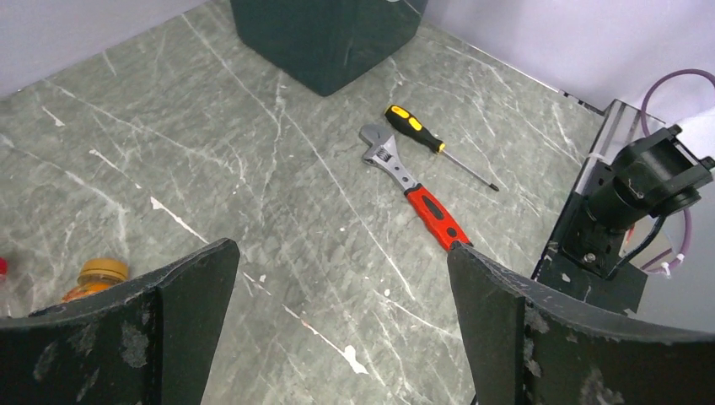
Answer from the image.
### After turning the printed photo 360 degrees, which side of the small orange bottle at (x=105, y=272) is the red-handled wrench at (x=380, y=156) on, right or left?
right

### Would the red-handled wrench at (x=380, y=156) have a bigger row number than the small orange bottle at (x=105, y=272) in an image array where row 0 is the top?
no

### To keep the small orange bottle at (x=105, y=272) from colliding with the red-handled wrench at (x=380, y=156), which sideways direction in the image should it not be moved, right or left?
right

